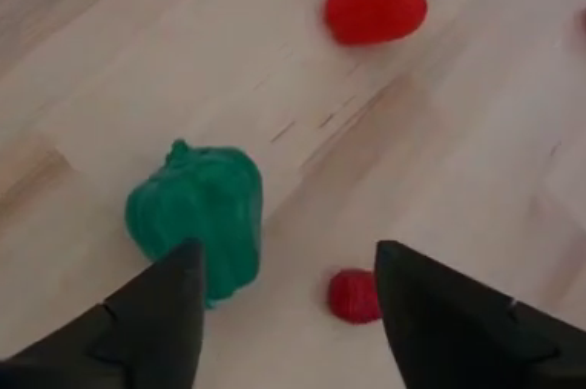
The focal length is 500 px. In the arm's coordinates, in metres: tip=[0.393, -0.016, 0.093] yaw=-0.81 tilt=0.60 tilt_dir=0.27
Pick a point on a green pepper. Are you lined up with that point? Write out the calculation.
Green pepper: pixel (198, 213)
Spot straight below the gripper: (217, 267)
Gap right in the image: about -0.010 m
Gap up in the image: about 0.017 m
Image right, in the arm's axes = (cos(yaw), sin(yaw)) = (cos(-0.81), sin(-0.81)) = (0.689, -0.724)
Image up, in the arm's axes = (-sin(yaw), cos(yaw)) = (0.724, 0.689)
Move = gap right * image right + gap up * image up = -0.010 * (0.689, -0.724) + 0.017 * (0.724, 0.689) = (0.005, 0.019) m
Goal = tip + move = (0.393, -0.016) + (0.005, 0.019) = (0.398, 0.003) m
Length of the move = sqrt(0.005^2 + 0.019^2) = 0.01965 m
Lined up (within 0.02 m)? 0.01965 < 0.02, so yes
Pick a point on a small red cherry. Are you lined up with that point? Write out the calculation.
Small red cherry: pixel (355, 294)
Spot straight below the gripper: (217, 267)
Gap right in the image: about 0.064 m
Gap up in the image: about -0.011 m
Image right, in the arm's axes = (cos(yaw), sin(yaw)) = (cos(-0.81), sin(-0.81)) = (0.689, -0.724)
Image up, in the arm's axes = (-sin(yaw), cos(yaw)) = (0.724, 0.689)
Move = gap right * image right + gap up * image up = 0.064 * (0.689, -0.724) + (-0.011) * (0.724, 0.689) = (0.036, -0.054) m
Goal = tip + move = (0.393, -0.016) + (0.036, -0.054) = (0.429, -0.070) m
Length of the move = sqrt(0.036^2 + (-0.054)^2) = 0.065 m
Lined up (within 0.02 m)? 0.065 >= 0.02, so no
